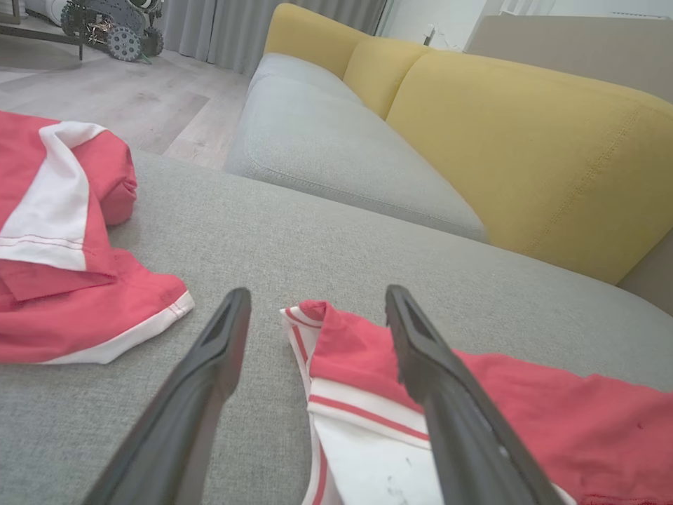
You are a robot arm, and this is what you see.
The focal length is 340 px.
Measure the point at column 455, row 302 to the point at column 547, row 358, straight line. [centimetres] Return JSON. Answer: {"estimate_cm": 9.2}
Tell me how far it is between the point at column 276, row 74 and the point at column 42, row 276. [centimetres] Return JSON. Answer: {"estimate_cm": 154.5}
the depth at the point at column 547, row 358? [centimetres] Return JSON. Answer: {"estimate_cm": 31.1}
